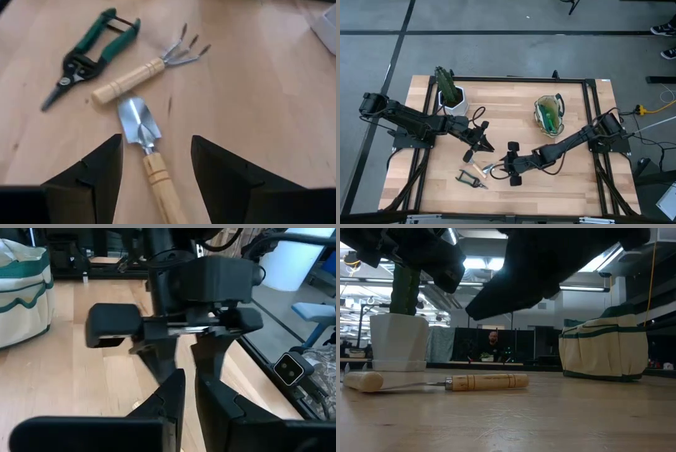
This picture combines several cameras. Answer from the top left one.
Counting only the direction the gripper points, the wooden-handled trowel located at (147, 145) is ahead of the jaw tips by 6.7 cm.
